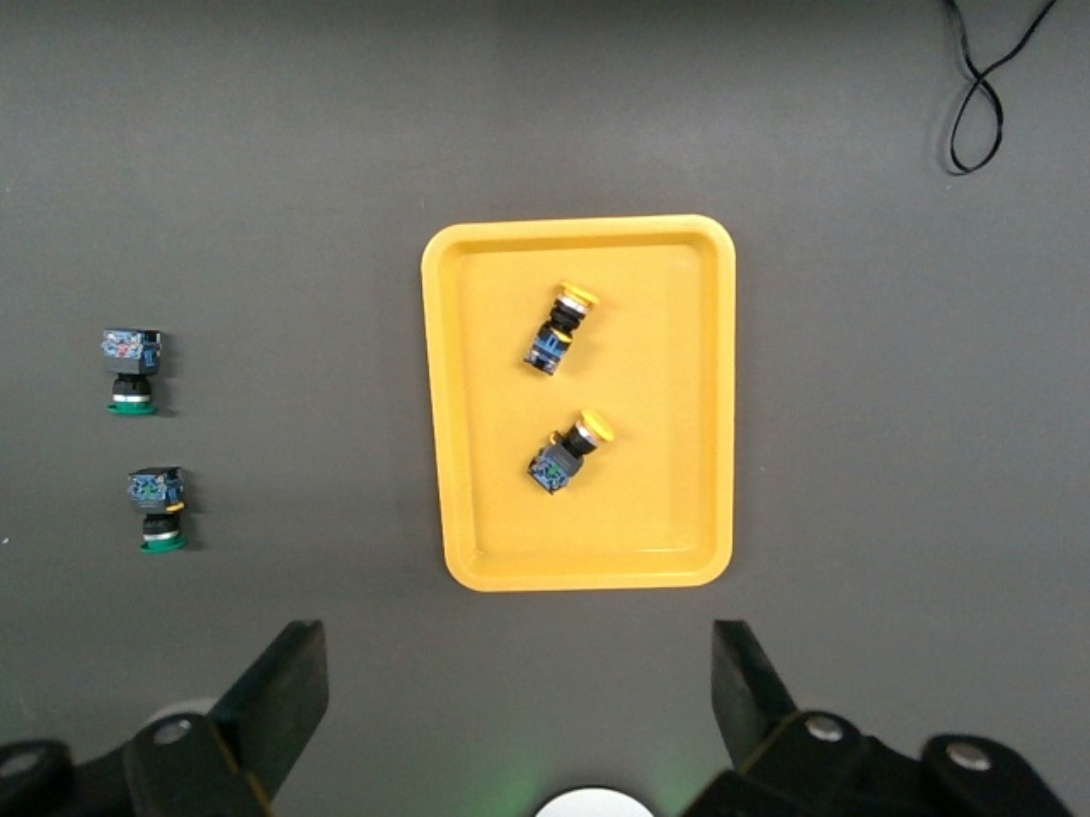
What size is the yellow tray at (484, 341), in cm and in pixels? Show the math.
Physical size ~ 33.2 cm
Opposite edges: (577, 220), (586, 590)
Size in the image = sqrt((586 - 577)**2 + (590 - 220)**2) = 370 px
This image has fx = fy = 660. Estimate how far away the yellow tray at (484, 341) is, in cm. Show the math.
Depth = focal length * physical size / size in the image = 660 * 33.2 / 370 = 59.2 cm
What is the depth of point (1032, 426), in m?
0.594
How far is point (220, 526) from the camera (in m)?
0.646
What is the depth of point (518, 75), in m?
0.553
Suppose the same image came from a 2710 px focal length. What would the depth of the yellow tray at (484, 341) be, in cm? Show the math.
Depth = focal length * physical size / size in the image = 2710 * 33.2 / 370 = 243.2 cm
